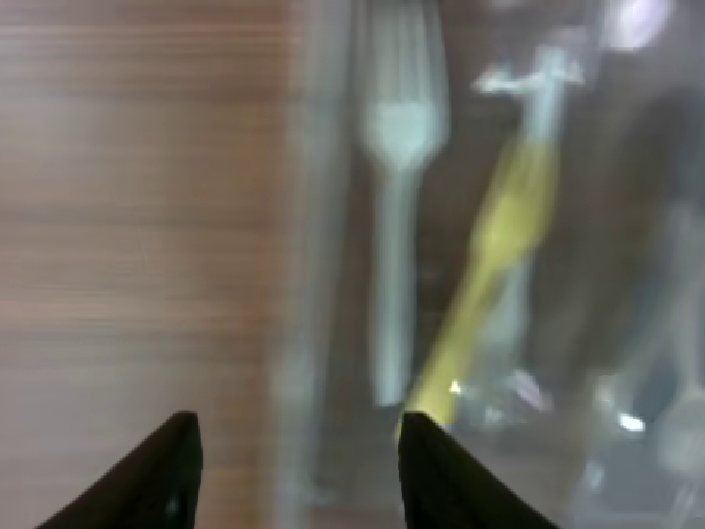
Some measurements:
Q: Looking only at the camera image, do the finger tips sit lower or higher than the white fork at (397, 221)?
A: lower
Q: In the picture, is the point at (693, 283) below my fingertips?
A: no
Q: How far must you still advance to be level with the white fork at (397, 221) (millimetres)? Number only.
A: 131
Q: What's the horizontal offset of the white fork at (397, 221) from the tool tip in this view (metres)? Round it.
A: 0.04 right
